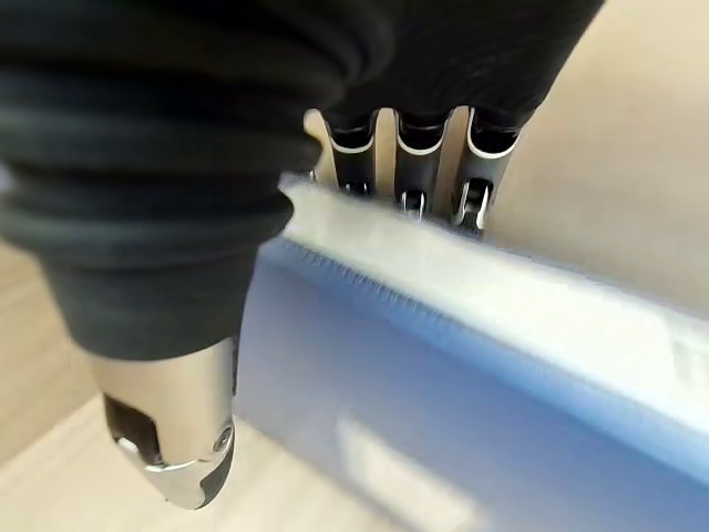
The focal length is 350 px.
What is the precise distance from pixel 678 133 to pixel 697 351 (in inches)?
3.78

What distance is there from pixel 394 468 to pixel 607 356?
0.375 ft

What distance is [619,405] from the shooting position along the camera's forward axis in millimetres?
88

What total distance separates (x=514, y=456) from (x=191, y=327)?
113 millimetres

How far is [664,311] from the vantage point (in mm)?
111

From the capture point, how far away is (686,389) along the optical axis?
0.083m

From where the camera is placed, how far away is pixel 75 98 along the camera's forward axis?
0.131 feet

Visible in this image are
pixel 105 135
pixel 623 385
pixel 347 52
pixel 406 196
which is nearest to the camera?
pixel 105 135

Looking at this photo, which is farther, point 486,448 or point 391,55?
point 486,448

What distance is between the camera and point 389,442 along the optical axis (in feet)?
0.524

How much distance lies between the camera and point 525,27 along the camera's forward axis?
68mm

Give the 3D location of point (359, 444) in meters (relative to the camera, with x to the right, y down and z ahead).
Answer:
(0.011, 0.082, 0.178)

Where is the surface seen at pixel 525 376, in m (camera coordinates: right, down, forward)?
(0.052, 0.025, 0.096)

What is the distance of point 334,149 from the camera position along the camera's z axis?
14.5cm

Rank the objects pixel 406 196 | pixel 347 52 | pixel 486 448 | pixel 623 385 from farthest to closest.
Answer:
1. pixel 406 196
2. pixel 486 448
3. pixel 623 385
4. pixel 347 52

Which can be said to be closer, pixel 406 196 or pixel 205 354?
pixel 205 354

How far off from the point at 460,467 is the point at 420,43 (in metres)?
0.143

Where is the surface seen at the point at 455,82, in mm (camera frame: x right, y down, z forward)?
(30, -51, 89)

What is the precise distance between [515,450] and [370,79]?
0.119m

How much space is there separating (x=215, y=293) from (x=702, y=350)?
0.126m

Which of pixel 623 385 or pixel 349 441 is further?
pixel 349 441

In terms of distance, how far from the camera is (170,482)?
85 millimetres

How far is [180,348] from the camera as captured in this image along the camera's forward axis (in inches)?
2.42
